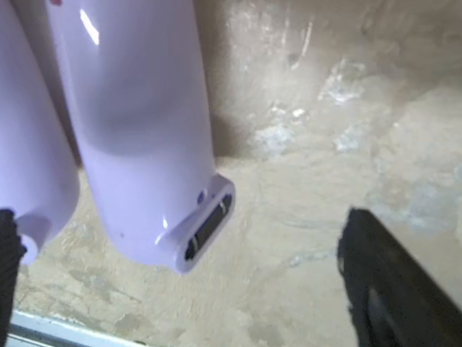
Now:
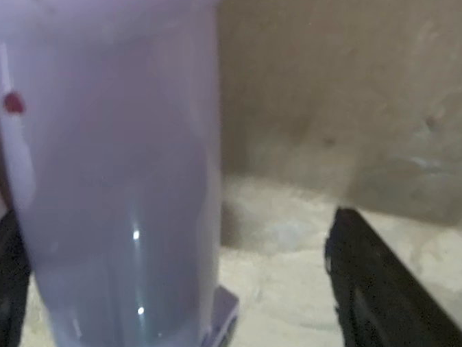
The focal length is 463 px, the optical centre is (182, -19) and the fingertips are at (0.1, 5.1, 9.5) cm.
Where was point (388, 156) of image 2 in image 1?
[337, 64]
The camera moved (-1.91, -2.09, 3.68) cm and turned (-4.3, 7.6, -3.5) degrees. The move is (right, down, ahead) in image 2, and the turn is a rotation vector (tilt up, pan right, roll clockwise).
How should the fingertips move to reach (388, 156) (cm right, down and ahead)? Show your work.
Match in image 1: (337, 64)
Lens distortion: small
Corrected for the turn = (337, 64) rotated by (4.3, -7.6, 3.5) degrees = (266, 33)
Disparity in y = 33 − 156 = -123 px
Pixels from centre = 33 − (-19) = 52 px
Depth = (focal length × move down − pixels from centre × move ahead) ÷ disparity = (463 × (-2.09) − 52 × 3.68) ÷ (-123) = (-967.67 − 191.36) ÷ (-123) = -1159.03 ÷ (-123) = 9.4 cm
Right of the camera ≈ 4.2 cm
Down from the camera ≈ 3.3 cm
Offset = (right, down, depth) − fingertips = (4.2, 3.3, 9.4) − (0.1, 5.1, 9.5) = (4.1, -1.8, -0.1) cm
Would closing now pinch that exact spot? maybe
